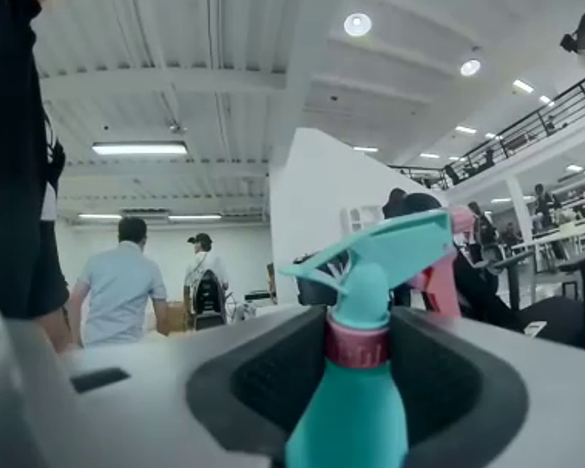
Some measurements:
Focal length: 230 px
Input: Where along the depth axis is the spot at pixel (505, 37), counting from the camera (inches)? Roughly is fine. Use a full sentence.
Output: The distance from the camera to the spot at pixel (505, 37) is 109 inches.
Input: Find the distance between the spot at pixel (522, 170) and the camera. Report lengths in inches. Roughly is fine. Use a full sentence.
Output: The camera sees the spot at pixel (522, 170) at a depth of 144 inches.
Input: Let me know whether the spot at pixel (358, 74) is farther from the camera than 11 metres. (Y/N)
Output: N
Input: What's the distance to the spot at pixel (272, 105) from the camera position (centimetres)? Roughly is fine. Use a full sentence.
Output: The spot at pixel (272, 105) lies at roughly 232 centimetres from the camera.
